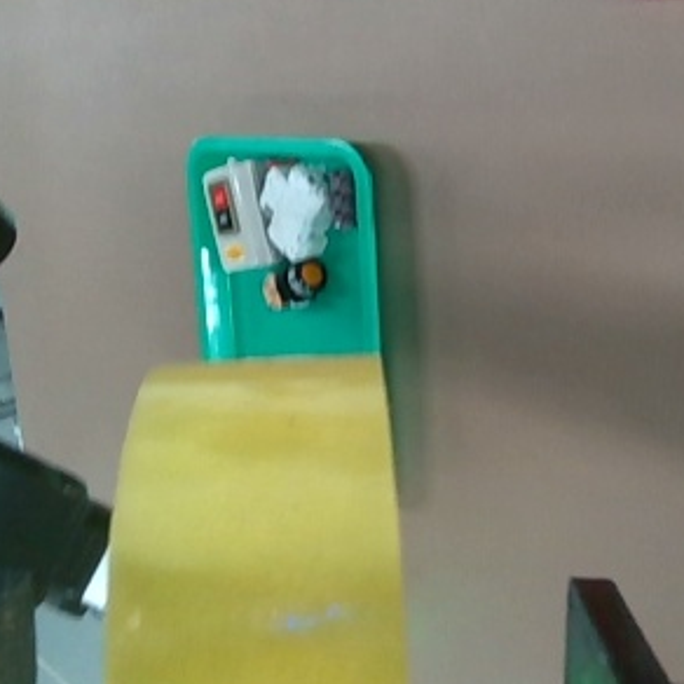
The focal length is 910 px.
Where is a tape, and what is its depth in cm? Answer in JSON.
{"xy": [256, 593], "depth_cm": 15.9}
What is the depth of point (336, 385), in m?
0.198
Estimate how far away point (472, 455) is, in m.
0.771
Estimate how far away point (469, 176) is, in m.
0.713
